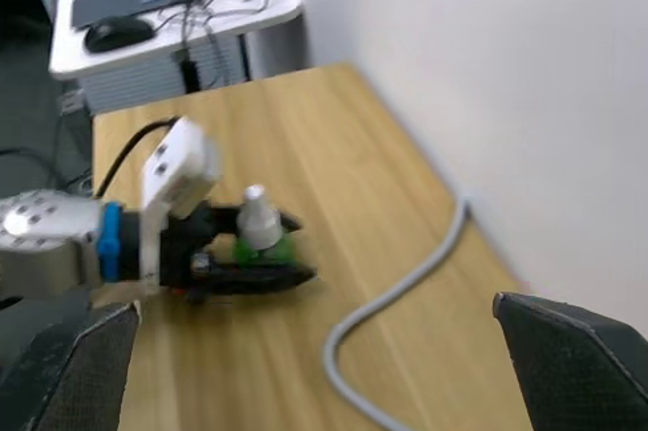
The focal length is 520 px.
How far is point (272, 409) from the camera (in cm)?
31.7
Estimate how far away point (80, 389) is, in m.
0.074
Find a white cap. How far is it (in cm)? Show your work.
Position in the image: (258, 220)
Endpoints: (253, 186), (263, 248)
Size in pixels = sqrt((263 - 253)^2 + (248 - 186)^2) = 63 px
Physical size ≈ 4.4 cm
Depth = focal length * physical size / size in pixels = 520 * 4.4 / 63 = 36.3 cm
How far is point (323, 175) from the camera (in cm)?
47.2
